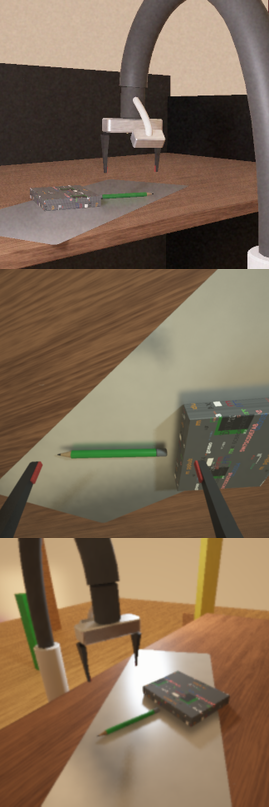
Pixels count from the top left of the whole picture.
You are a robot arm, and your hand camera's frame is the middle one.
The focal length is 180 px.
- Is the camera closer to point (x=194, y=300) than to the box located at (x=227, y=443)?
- Yes
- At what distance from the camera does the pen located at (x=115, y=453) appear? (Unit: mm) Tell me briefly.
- Maybe 232 millimeters.
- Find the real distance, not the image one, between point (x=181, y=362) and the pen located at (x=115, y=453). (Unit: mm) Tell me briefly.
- About 141 millimeters, straight-line.
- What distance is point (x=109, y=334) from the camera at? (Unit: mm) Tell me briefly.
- 142 millimeters or so.
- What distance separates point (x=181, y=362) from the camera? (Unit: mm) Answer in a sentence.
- It's about 160 millimeters away.
